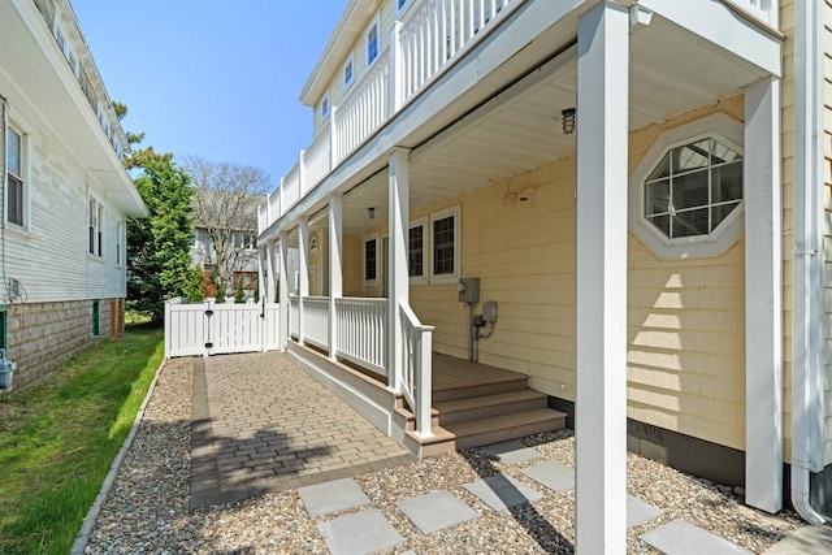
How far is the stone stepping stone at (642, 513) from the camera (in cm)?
303.3
